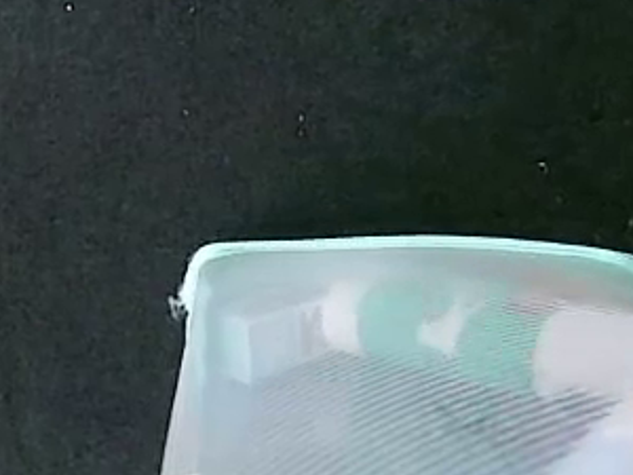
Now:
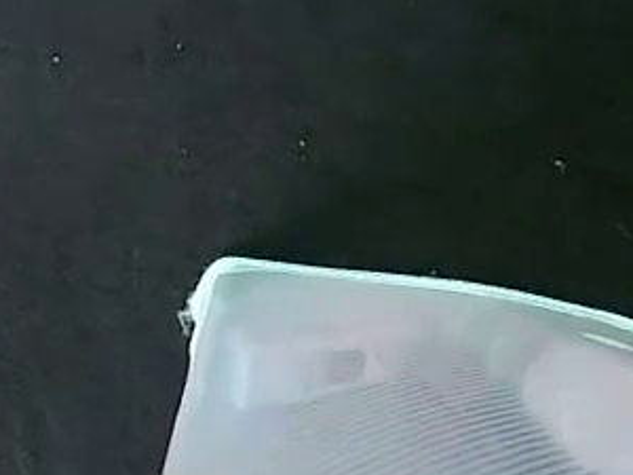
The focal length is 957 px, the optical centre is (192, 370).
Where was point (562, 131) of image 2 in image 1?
[548, 136]
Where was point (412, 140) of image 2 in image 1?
[406, 127]
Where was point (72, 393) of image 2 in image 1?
[48, 341]
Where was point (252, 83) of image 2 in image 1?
[258, 54]
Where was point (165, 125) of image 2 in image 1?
[170, 84]
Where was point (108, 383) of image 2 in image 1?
[85, 334]
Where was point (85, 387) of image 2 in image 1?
[61, 336]
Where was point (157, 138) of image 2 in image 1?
[160, 96]
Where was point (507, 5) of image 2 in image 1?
[508, 8]
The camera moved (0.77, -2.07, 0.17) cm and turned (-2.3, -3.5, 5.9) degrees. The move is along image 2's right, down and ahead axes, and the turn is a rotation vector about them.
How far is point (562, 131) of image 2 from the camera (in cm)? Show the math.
Match in image 1: (548, 136)
Lens distortion: small
Corrected for the turn = (548, 136) rotated by (2.3, 3.5, -5.9) degrees = (591, 49)
Disparity in y = 49 - 131 = -82 px
Pixels from centre = 49 - 370 = -321 px
Depth = (focal length × move down - pixels from centre × move ahead) / disparity = (957 × (-2.07) - (-321) × 0.17) / (-82) = (-1980.99 - (-54.57)) / (-82) = -1926.42 / (-82) = 23.5 cm
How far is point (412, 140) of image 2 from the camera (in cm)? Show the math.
Match in image 1: (406, 127)
Lens distortion: small
Corrected for the turn = (406, 127) rotated by (2.3, 3.5, -5.9) degrees = (442, 57)
Disparity in y = 57 - 140 = -83 px
Pixels from centre = 57 - 370 = -313 px
Depth = (focal length × move down - pixels from centre × move ahead) / disparity = (957 × (-2.07) - (-313) × 0.17) / (-83) = (-1980.99 - (-53.21)) / (-83) = -1927.78 / (-83) = 23.2 cm
